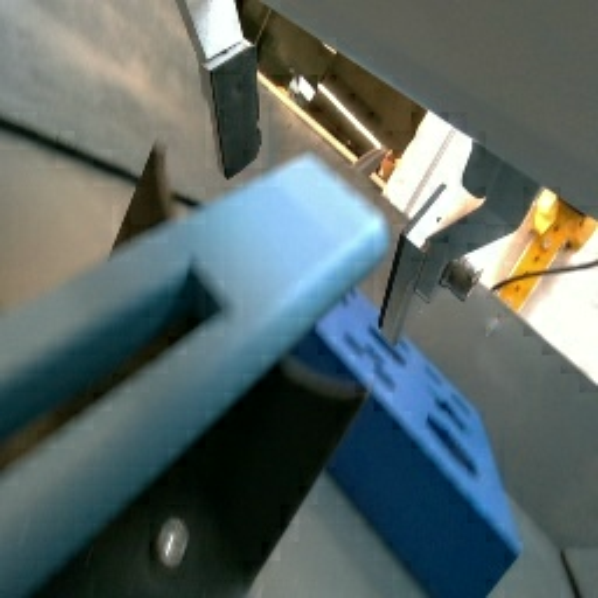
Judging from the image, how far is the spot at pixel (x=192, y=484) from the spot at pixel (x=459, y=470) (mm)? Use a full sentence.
The distance separating the spot at pixel (x=192, y=484) and the spot at pixel (x=459, y=470) is roughly 154 mm.
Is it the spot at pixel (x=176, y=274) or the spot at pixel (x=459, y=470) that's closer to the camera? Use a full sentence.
Comparing the spot at pixel (x=176, y=274) with the spot at pixel (x=459, y=470), the nearer to the camera is the spot at pixel (x=176, y=274).
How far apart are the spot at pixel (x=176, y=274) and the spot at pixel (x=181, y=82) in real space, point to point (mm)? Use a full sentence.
The distance separating the spot at pixel (x=176, y=274) and the spot at pixel (x=181, y=82) is roughly 379 mm.
